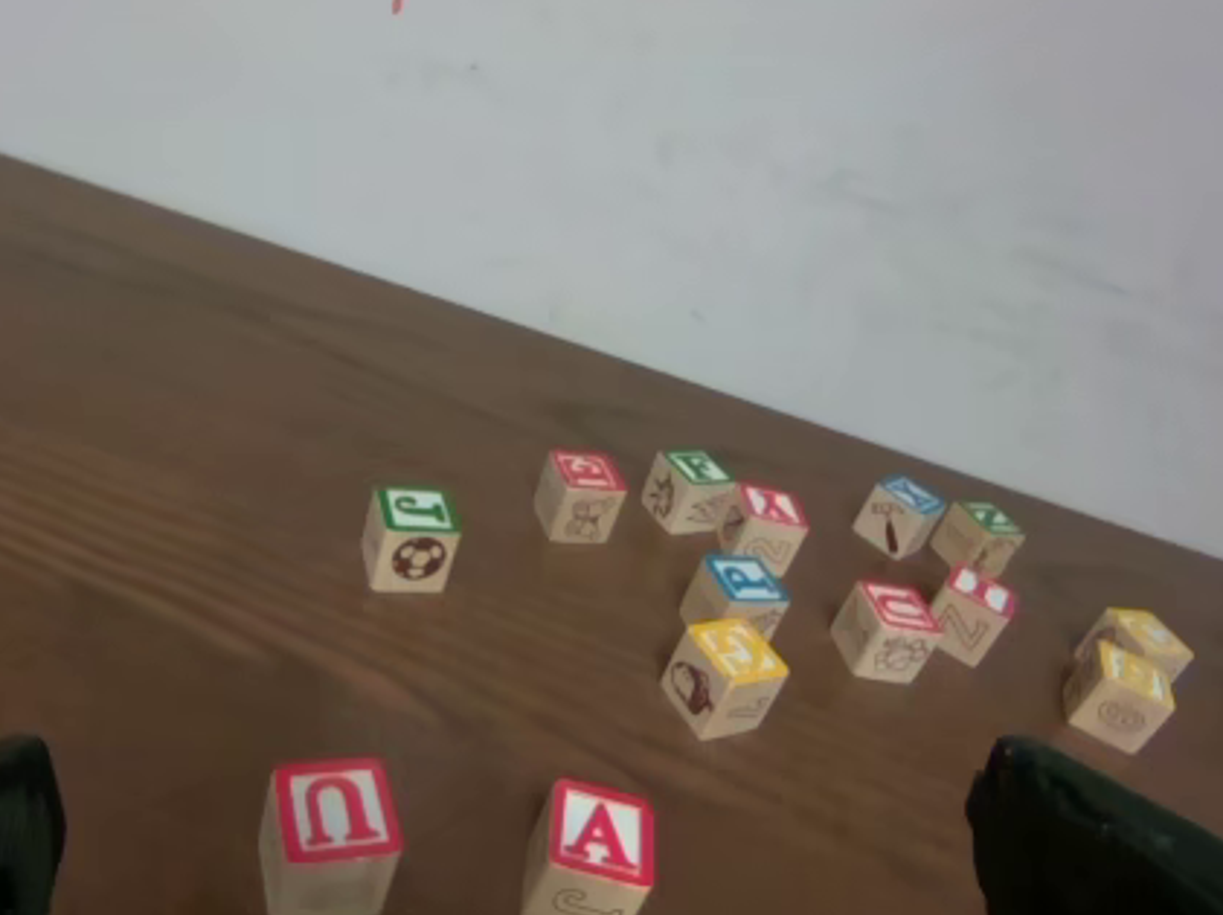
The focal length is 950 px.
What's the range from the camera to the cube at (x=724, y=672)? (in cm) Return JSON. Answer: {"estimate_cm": 33.5}
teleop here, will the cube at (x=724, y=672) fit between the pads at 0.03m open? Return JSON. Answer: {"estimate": false}
